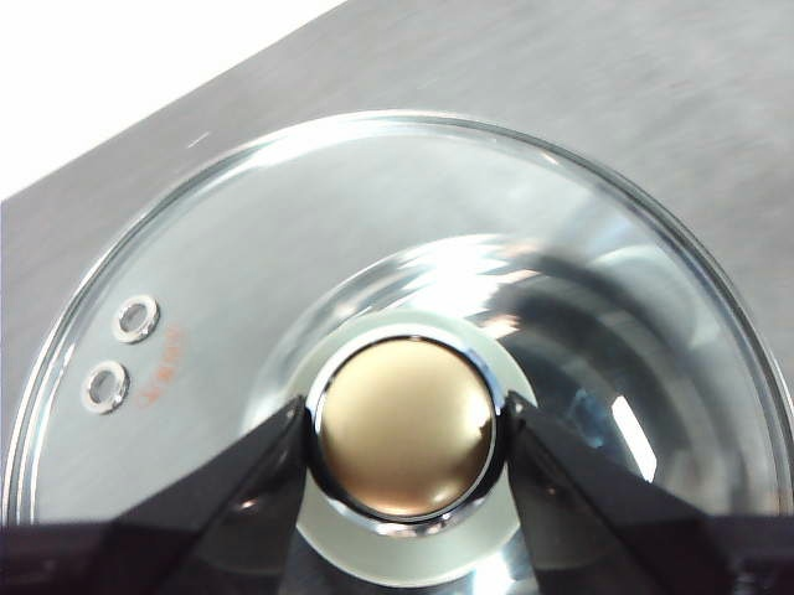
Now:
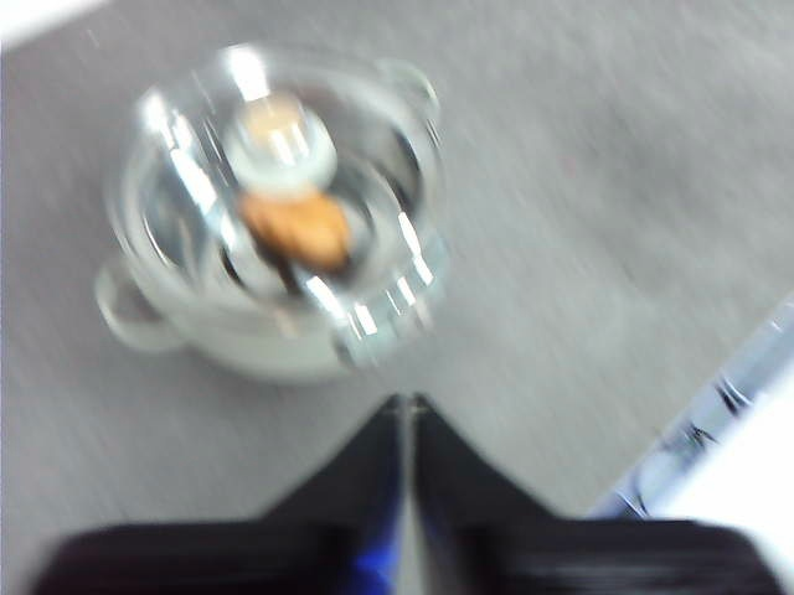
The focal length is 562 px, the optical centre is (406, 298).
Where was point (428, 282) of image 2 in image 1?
out of view
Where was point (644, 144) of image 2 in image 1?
out of view
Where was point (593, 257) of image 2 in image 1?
out of view
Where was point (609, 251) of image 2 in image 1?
out of view
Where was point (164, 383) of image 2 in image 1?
out of view
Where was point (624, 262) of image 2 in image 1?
out of view
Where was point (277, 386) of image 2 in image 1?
out of view
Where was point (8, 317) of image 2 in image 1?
hidden
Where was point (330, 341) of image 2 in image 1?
out of view
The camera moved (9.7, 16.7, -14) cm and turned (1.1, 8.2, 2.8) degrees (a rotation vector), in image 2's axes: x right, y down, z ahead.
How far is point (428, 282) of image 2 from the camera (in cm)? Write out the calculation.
Match in image 1: out of view, so can't triangulate
Depth ≈ 40.7 cm
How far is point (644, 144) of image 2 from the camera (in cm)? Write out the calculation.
Match in image 1: out of view, so can't triangulate
Depth ≈ 61.7 cm
